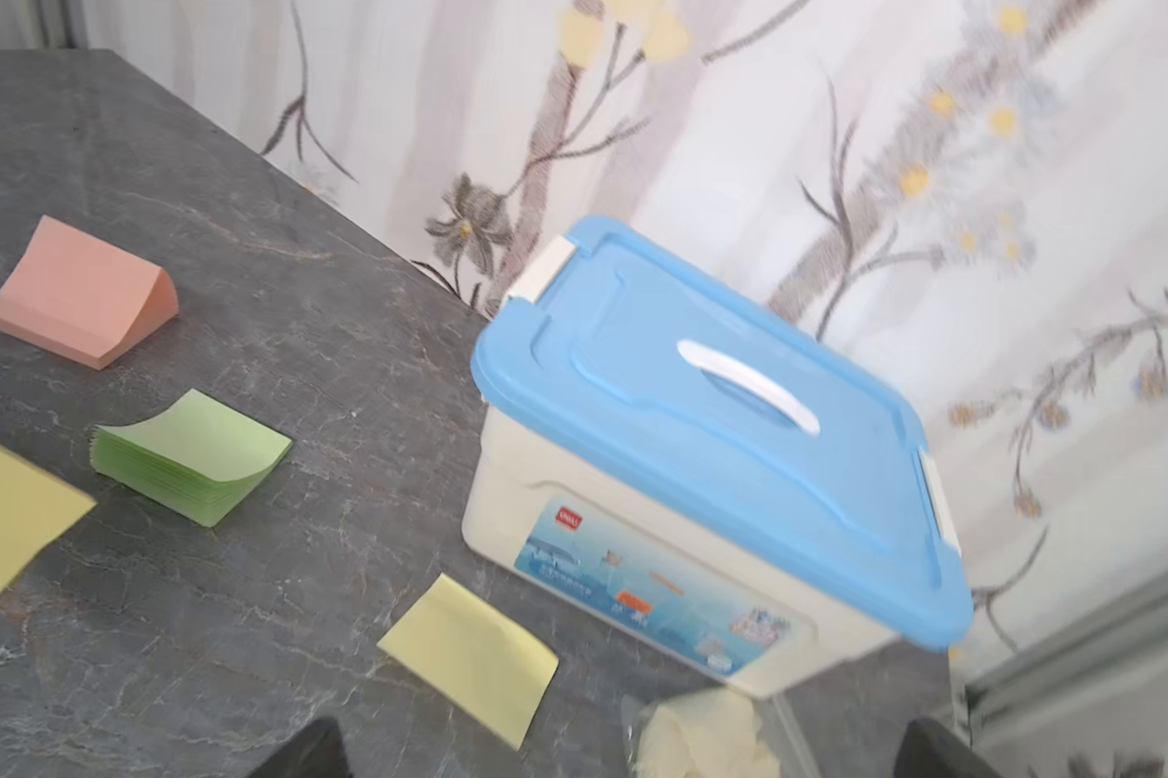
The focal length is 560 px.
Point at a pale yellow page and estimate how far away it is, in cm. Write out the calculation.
Pixel: (464, 648)
Edge pixels: (410, 607), (538, 703)
Size in the image = sqrt((538 - 410)^2 + (703 - 607)^2) = 160 px
Physical size ≈ 10.6 cm
Distance = focal length * physical size / size in the image = 560 * 10.6 / 160 = 37.1 cm
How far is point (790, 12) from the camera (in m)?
0.421
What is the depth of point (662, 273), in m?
0.465
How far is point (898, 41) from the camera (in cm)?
40.8
